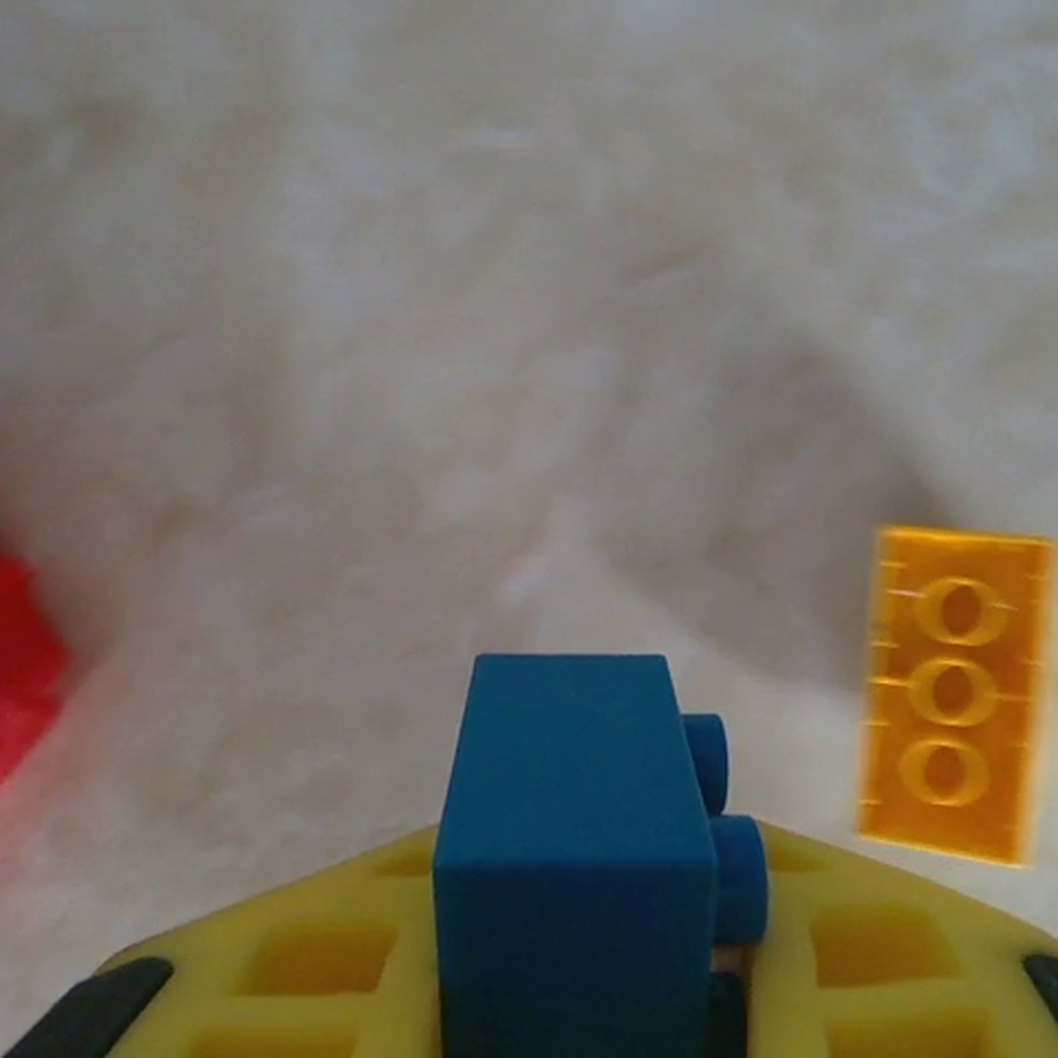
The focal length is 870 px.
If you convert top-origin pixel y to y-up coordinates using y' = height - y, which has the smaller y', the orange brick near (959,596) or the small blue studded plastic brick near (594,876)?
Answer:
the small blue studded plastic brick
Would sliding the small blue studded plastic brick near (594,876) a little leftward in the image bring it nearer to the orange brick near (959,596)?
Answer:
no
Imagine showing someone this image flipped left-to-right; which object would they see farther left, the small blue studded plastic brick near (594,876) or the orange brick near (959,596)?
Answer:
the orange brick
If a cord tied at the lens exactly reached the orange brick near (959,596), would it be too short for the small blue studded plastic brick near (594,876)?
Answer:
no
